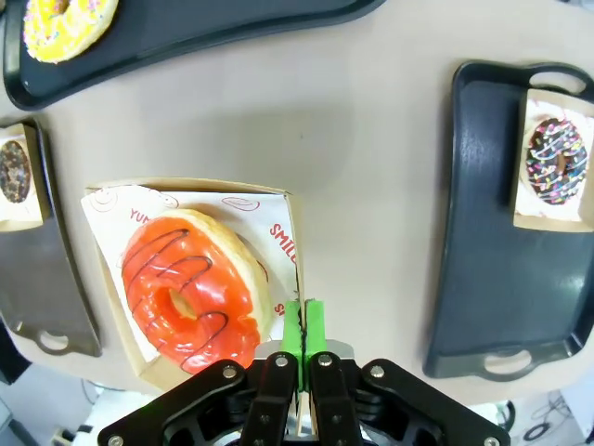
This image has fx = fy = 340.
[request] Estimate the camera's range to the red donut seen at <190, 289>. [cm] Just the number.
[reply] 14.1
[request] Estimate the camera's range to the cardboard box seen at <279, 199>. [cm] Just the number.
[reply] 14.0
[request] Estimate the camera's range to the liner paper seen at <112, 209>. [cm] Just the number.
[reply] 15.7
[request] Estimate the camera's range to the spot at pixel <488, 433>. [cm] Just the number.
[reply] 6.3
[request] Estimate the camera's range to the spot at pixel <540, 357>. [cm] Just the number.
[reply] 39.3
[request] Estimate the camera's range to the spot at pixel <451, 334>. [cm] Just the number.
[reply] 39.9
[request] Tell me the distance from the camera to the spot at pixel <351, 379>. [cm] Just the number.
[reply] 9.9
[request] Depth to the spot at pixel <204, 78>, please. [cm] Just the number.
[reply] 32.1
